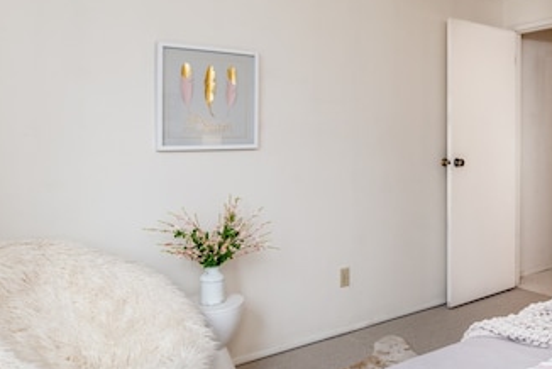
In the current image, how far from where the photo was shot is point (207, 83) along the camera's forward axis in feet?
9.51

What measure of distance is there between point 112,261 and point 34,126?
685mm

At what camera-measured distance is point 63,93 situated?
2598 millimetres

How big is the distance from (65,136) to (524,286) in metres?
3.53

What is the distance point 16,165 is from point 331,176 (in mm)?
1648

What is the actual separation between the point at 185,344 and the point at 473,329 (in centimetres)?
108

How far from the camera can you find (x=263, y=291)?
3142mm

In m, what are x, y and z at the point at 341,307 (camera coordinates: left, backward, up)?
(-0.43, -3.42, -0.78)

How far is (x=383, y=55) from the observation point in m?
3.52

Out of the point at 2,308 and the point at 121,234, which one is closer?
the point at 2,308

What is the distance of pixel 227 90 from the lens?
2.96m

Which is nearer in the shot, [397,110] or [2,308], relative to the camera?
[2,308]

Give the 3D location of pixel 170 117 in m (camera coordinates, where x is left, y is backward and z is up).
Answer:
(0.51, -2.82, 0.34)

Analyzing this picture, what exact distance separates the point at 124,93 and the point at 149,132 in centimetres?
21

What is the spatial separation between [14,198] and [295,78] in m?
1.54

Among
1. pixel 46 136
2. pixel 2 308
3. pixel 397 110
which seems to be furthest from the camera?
pixel 397 110

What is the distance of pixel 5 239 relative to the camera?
2.49 metres

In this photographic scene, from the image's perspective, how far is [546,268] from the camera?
474cm

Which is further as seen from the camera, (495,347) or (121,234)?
(121,234)

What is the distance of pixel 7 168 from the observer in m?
2.51

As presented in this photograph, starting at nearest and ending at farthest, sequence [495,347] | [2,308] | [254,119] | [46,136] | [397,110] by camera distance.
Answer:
1. [495,347]
2. [2,308]
3. [46,136]
4. [254,119]
5. [397,110]

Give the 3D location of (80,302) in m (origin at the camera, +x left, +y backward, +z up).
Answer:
(0.74, -2.29, -0.46)

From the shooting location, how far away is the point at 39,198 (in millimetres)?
2560
